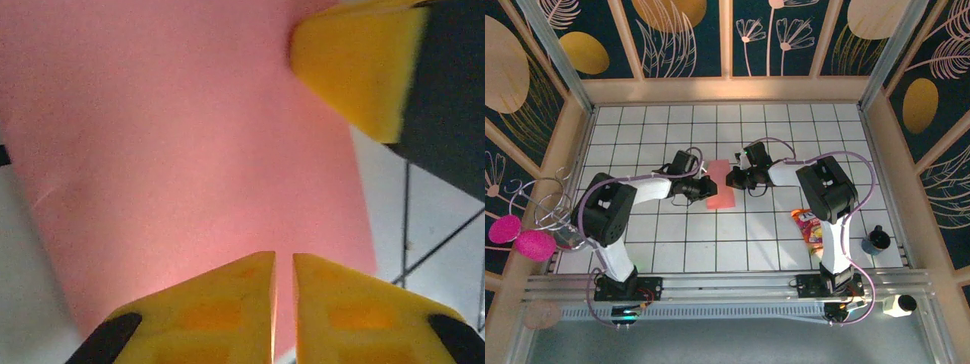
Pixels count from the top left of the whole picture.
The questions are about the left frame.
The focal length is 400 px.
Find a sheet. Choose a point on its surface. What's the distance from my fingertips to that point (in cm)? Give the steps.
Where the fingertips would meet: at (283, 271), depth ≈ 9.4 cm
Sheet: at (158, 84), depth ≈ 9.3 cm
Ahead = object depth - fingertip depth = 9.3 - 9.4 = -0.1 cm
Right of the fingertips ≈ -2.9 cm
Down from the fingertips ≈ -4.4 cm
Distance = √(ahead² + right² + down²) = √((-0.1)² + (-2.9)² + (-4.4)²) = 5.3 cm
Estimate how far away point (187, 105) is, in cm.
9.9
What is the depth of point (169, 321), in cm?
6.3
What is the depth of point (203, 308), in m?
0.071
